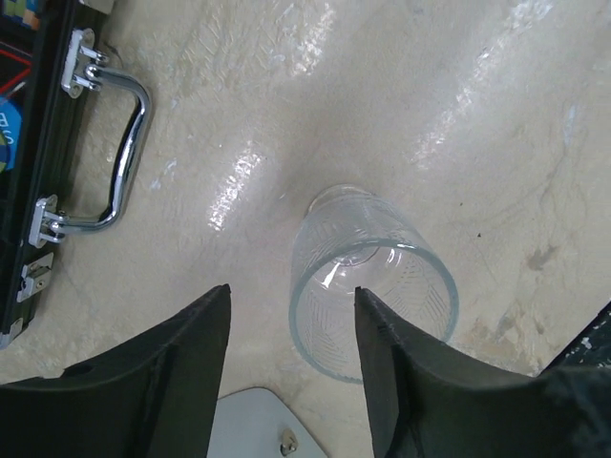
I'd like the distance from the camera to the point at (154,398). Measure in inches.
around 2.9 inches
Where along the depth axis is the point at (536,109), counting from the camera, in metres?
around 0.228 metres
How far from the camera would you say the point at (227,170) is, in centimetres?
around 24.0 centimetres
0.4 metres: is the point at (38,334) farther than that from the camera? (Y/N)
N
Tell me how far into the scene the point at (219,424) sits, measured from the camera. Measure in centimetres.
around 28.0 centimetres
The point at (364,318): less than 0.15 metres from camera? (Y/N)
Y
